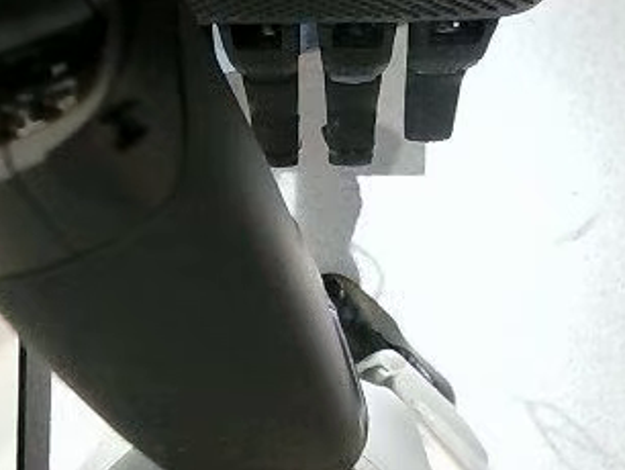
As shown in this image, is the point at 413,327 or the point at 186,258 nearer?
the point at 186,258

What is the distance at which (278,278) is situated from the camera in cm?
7.1

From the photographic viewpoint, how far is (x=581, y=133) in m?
0.661

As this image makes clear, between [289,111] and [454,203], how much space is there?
55.1 cm

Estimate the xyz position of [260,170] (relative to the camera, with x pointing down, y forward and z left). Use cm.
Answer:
(-0.7, 6.6, 0.6)

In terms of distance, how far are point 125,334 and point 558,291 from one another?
656 mm

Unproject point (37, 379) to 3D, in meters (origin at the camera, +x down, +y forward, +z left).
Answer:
(0.153, 0.639, 0.292)

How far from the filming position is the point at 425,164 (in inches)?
27.30

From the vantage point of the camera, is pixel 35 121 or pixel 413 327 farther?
pixel 413 327

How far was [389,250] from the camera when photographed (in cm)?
69.5

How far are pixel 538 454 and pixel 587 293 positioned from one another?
0.591ft

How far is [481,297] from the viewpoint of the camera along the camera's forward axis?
668 mm

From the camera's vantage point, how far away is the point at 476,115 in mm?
686

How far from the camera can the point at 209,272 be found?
0.204 feet

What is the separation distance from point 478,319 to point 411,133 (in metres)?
0.534

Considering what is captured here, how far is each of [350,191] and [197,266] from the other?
0.655 meters

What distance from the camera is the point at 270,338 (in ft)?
0.238

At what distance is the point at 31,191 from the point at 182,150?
1.3 centimetres

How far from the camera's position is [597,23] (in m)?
0.668

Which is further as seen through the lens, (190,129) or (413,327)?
(413,327)

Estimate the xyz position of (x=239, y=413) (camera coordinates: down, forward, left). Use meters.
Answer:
(0.023, 0.077, 0.009)
